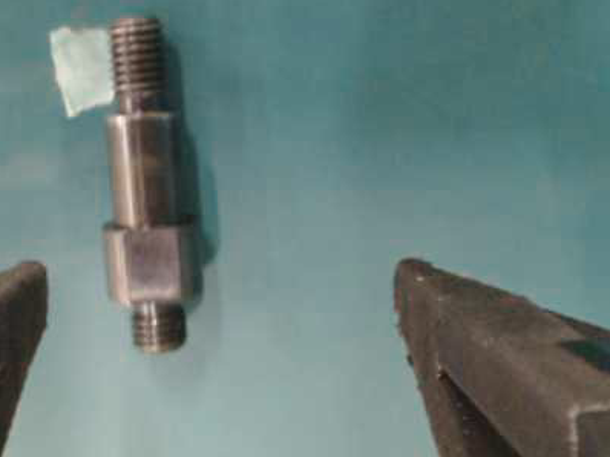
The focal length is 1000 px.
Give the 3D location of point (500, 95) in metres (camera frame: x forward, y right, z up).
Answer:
(0.197, 0.038, 0.026)

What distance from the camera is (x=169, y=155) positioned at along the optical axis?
181 millimetres

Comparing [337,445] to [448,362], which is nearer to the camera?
[448,362]

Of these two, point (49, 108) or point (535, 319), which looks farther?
point (49, 108)

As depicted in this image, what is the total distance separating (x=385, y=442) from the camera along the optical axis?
0.696 ft

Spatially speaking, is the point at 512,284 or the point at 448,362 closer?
the point at 448,362

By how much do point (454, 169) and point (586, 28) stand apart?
0.04 meters

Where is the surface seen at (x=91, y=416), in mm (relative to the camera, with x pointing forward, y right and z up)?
(201, -44, -39)

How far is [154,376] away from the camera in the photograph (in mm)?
201

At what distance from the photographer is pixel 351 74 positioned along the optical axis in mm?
192

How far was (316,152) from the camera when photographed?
0.20 meters

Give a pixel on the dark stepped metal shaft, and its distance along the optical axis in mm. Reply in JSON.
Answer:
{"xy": [146, 224], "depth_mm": 181}

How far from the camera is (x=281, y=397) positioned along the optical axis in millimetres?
206

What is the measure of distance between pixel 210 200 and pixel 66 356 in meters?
0.04

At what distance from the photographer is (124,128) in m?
0.18

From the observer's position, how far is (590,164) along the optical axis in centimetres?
20.4

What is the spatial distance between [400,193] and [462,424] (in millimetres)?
77
